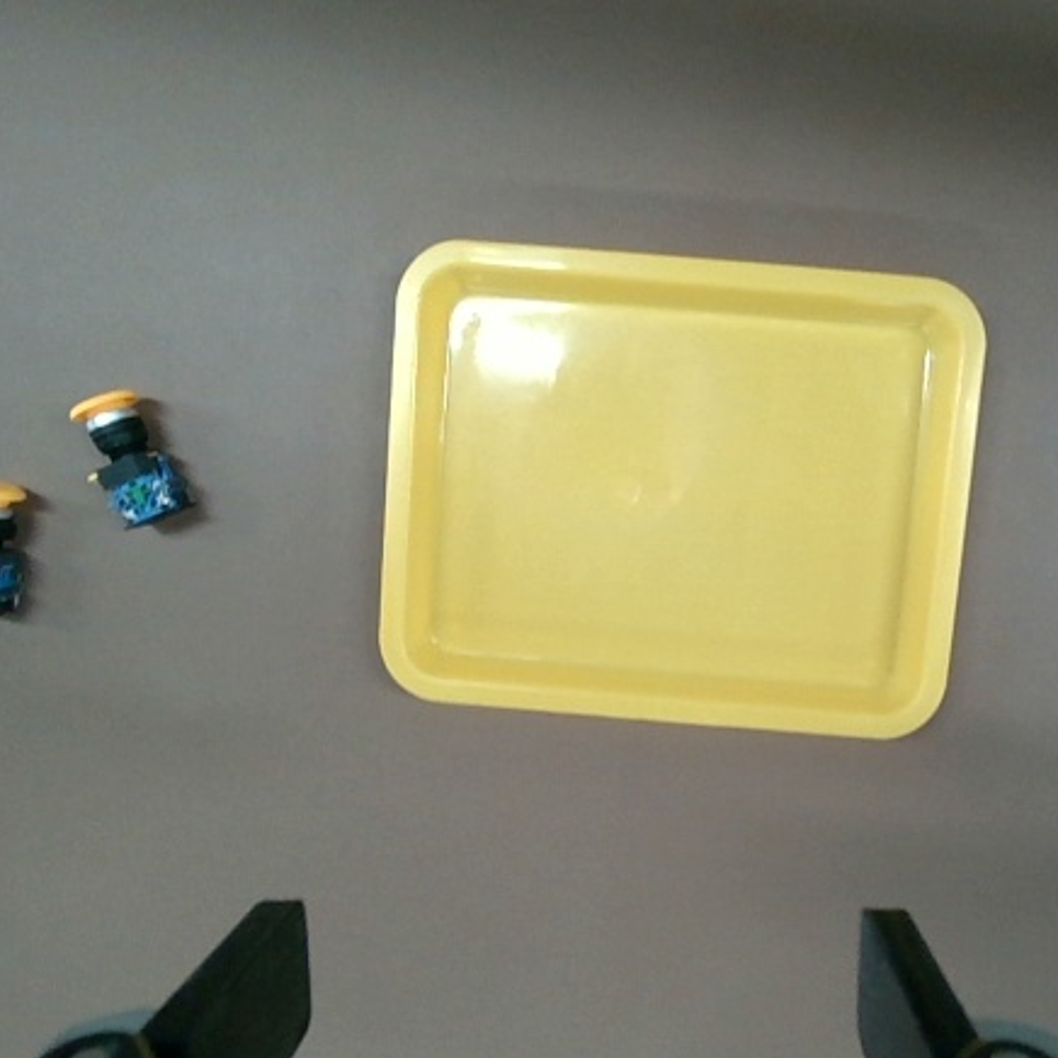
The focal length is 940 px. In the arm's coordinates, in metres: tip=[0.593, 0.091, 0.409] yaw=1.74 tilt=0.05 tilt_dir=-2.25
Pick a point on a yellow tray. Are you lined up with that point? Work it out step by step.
Yellow tray: pixel (683, 474)
Going straight down, the gripper lands at: (652, 630)
Gap right in the picture ≈ 0.019 m
Gap up in the picture ≈ 0.095 m
Picture right, in the arm's axes = (cos(yaw), sin(yaw)) = (cos(1.74), sin(1.74)) = (-0.168, 0.986)
Picture up, in the arm's axes = (-sin(yaw), cos(yaw)) = (-0.986, -0.168)
Move = gap right * picture right + gap up * picture up = 0.019 * (-0.168, 0.986) + 0.095 * (-0.986, -0.168) = (-0.097, 0.003) m
Goal = tip + move = (0.593, 0.091) + (-0.097, 0.003) = (0.496, 0.094) m
Distance to move = sqrt((-0.097)^2 + 0.003^2) = 0.097 m
Lined up (within 0.02 m)? 0.097 >= 0.02, so no
